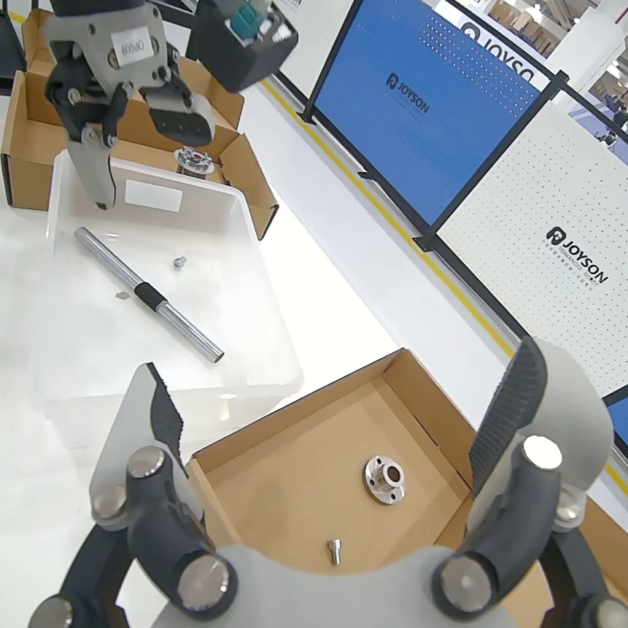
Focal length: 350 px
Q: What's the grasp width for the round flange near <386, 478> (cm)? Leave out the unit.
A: 4.6
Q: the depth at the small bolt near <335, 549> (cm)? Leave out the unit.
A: 31.3
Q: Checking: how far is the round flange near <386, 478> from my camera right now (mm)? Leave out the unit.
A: 372
